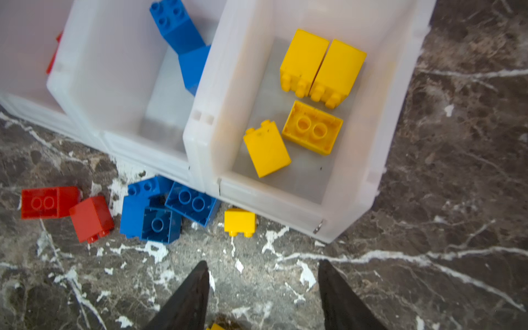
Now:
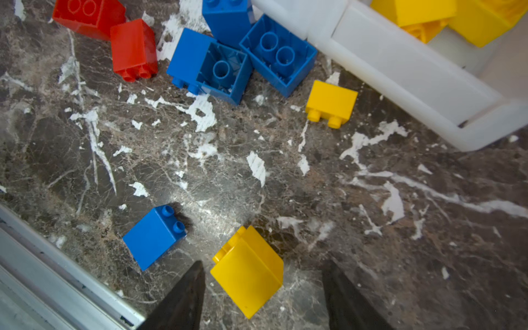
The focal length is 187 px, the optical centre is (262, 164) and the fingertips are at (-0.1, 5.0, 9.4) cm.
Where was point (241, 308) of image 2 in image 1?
out of view
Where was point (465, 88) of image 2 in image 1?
[306, 213]
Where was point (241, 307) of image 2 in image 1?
out of view
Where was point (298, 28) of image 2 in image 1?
[199, 189]
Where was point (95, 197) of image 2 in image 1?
out of view
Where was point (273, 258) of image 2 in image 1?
out of view
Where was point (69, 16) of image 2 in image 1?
[34, 213]
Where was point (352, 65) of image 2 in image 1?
[239, 206]
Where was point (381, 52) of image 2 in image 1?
[251, 201]
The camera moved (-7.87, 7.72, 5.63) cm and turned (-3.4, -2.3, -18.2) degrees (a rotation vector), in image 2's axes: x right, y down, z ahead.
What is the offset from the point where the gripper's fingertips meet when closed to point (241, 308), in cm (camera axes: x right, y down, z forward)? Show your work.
Same point in image 1: out of view, so can't triangulate
Depth ~ 12.1 cm
Right of the camera ~ -1.4 cm
Down from the camera ~ 8.8 cm
From the fingertips = (right, down, depth) - fingertips = (-1.4, 8.8, 12.1) - (-0.1, 5.0, 9.4) = (-1.3, 3.8, 2.7) cm
Between the fingers? no
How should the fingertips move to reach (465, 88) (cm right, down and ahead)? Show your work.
Same point in image 1: (306, 213)
Lens distortion: small
With the camera's turn undone = (306, 213) rotated by (3.4, 2.3, 18.2) degrees = (297, 214)
Shift in x = 297 - 465 = -168 px
Pixels from centre = 297 - 262 = 35 px
Depth = (focal length * move right - pixels from centre * move ahead) / shift = (187 * (-7.87) - 35 * 5.63) / (-168) = (-1471.69 - 197.05) / (-168) = -1668.74 / (-168) = 9.9 cm
Right of the camera ~ 10.9 cm
Down from the camera ~ -3.8 cm
From the fingertips = (right, down, depth) - fingertips = (10.9, -3.8, 9.9) - (-0.1, 5.0, 9.4) = (11.0, -8.8, 0.5) cm
Between the fingers? no
